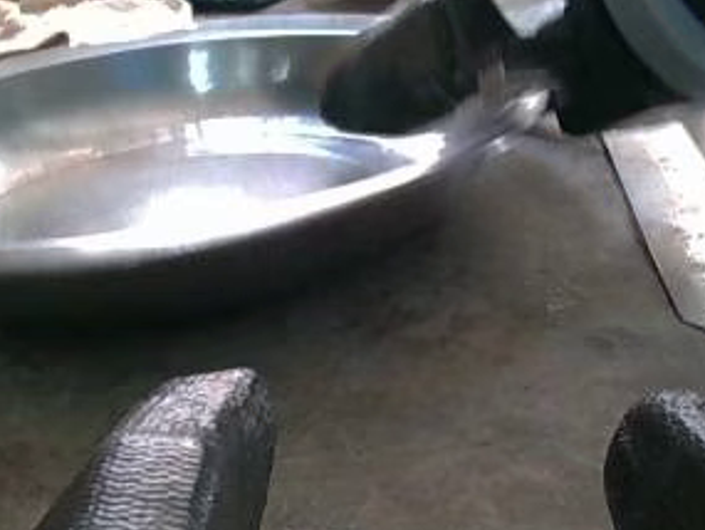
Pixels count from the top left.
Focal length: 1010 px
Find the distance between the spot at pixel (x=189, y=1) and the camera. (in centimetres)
Depth: 57 cm.
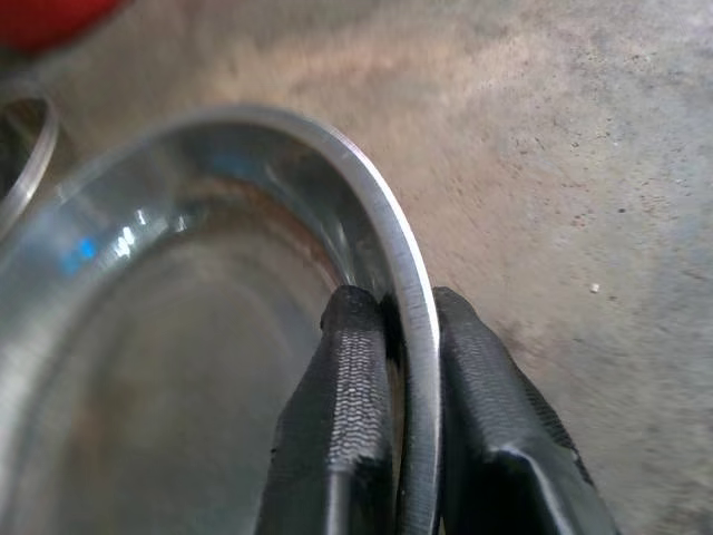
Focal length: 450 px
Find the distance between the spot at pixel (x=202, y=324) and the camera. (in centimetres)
Depth: 15 cm.
